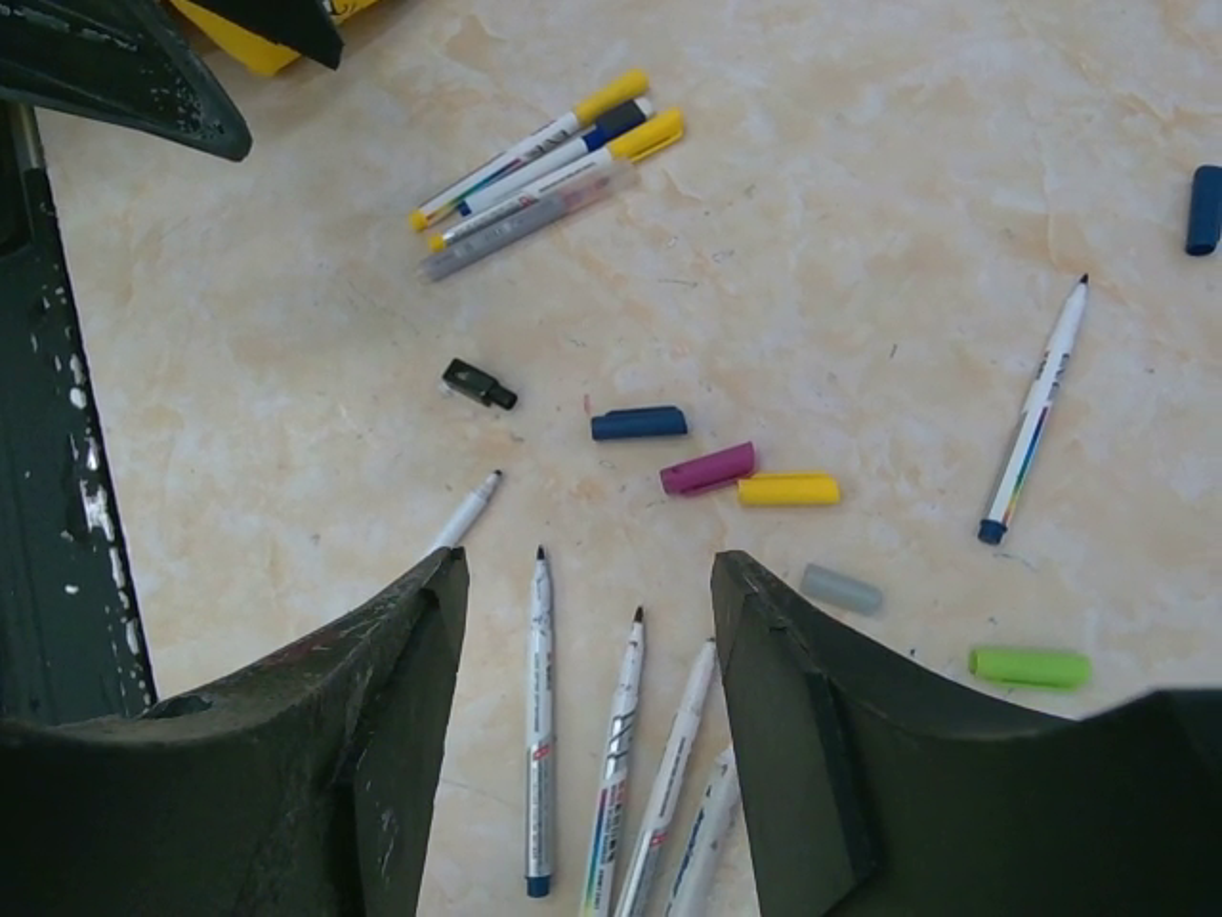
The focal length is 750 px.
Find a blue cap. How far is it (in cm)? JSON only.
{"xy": [638, 421], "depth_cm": 32.8}
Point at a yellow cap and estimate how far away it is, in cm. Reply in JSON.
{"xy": [791, 488], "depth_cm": 31.5}
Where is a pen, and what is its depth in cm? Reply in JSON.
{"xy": [1033, 421], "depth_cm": 31.7}
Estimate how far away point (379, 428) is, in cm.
34.9
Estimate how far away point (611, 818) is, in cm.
28.6
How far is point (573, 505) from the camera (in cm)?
33.1
